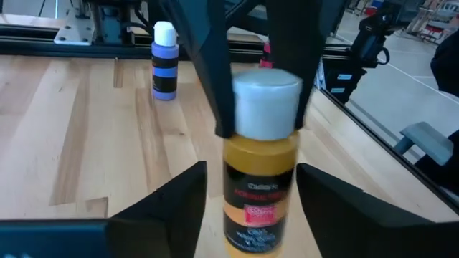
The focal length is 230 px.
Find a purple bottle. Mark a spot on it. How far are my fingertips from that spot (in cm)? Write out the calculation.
Where the fingertips would meet: at (253, 171), depth ≈ 11.0 cm
Purple bottle: at (164, 61), depth ≈ 29.3 cm
Ahead = object depth − fingertip depth = 29.3 − 11.0 = 18.3 cm
Right of the fingertips ≈ -9.5 cm
Down from the fingertips ≈ -10.7 cm
Distance = √(ahead² + right² + down²) = √(18.3² + (-9.5)² + (-10.7)²) = 23.2 cm
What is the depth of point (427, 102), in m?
2.63
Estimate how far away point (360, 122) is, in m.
0.39
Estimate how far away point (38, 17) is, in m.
0.46
